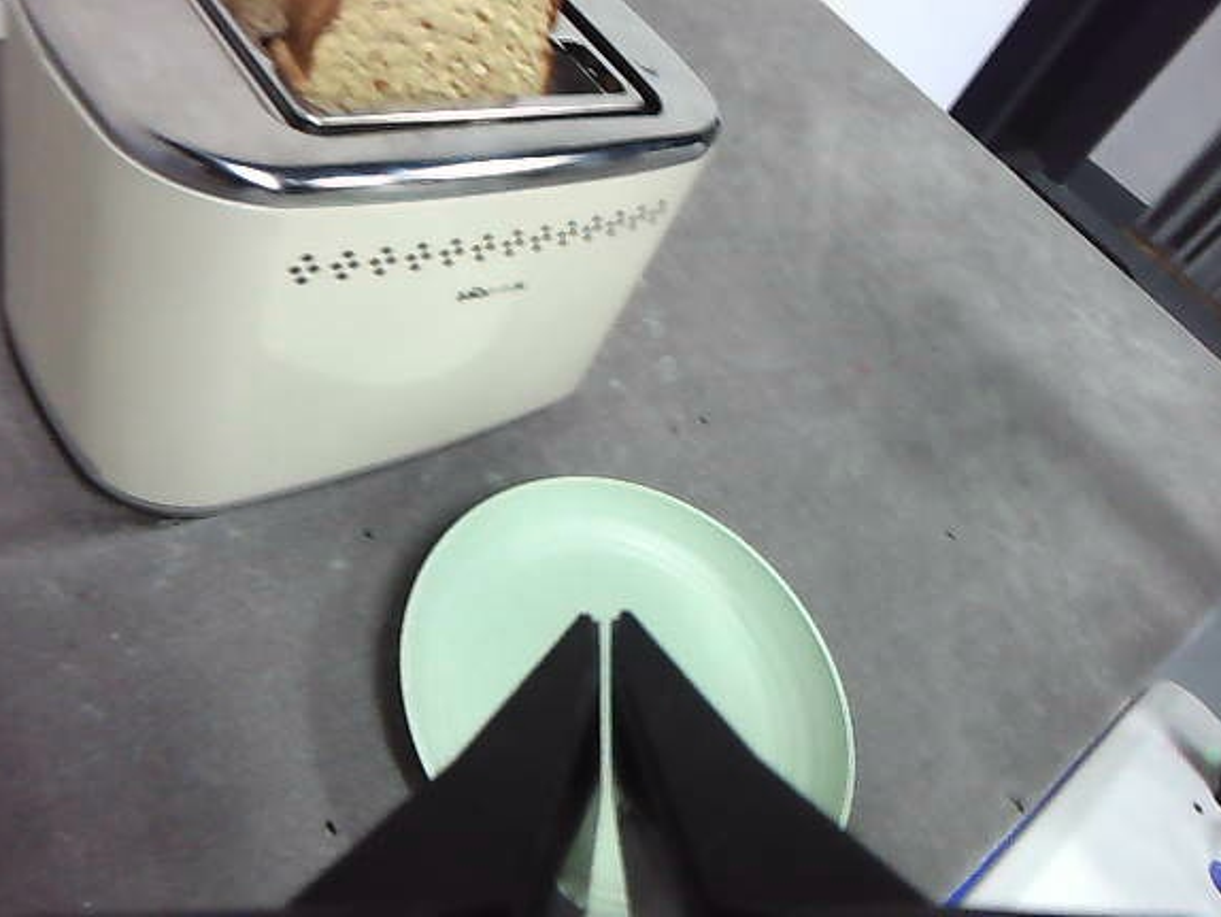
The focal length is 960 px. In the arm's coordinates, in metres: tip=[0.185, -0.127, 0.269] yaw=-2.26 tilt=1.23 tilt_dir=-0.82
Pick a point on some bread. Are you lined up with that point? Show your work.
Bread: at (424, 20)
Going straight down, the gripper lands: below the picture
Gap right in the picture ≈ -0.054 m
Gap up in the picture ≈ 0.247 m
Picture right, in the arm's axes = (cos(yaw), sin(yaw)) = (cos(-2.26), sin(-2.26)) = (-0.636, -0.772)
Picture up, in the arm's axes = (-sin(yaw), cos(yaw)) = (0.772, -0.636)
Move = gap right · picture right + gap up · picture up = -0.054 · (-0.636, -0.772) + 0.247 · (0.772, -0.636) = (0.225, -0.115) m
Target = tip + move = (0.185, -0.127) + (0.225, -0.115) = (0.410, -0.242) m
Distance to move = √(0.225² + (-0.115)²) = 0.253 m
Lined up (within 0.02 m)? 0.253 ≥ 0.02, so no
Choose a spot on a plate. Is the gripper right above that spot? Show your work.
Plate: at (696, 598)
Going straight down, the gripper lands: below the picture
Gap right in the picture ≈ 0.130 m
Gap up in the picture ≈ 0.212 m
Picture right, in the arm's axes = (cos(yaw), sin(yaw)) = (cos(-2.26), sin(-2.26)) = (-0.636, -0.772)
Picture up, in the arm's axes = (-sin(yaw), cos(yaw)) = (0.772, -0.636)
Move = gap right · picture right + gap up · picture up = 0.130 · (-0.636, -0.772) + 0.212 · (0.772, -0.636) = (0.081, -0.235) m
Target = tip + move = (0.185, -0.127) + (0.081, -0.235) = (0.266, -0.362) m
Distance to move = √(0.081² + (-0.235)²) = 0.249 m
Lined up (within 0.02 m)? 0.249 ≥ 0.02, so no
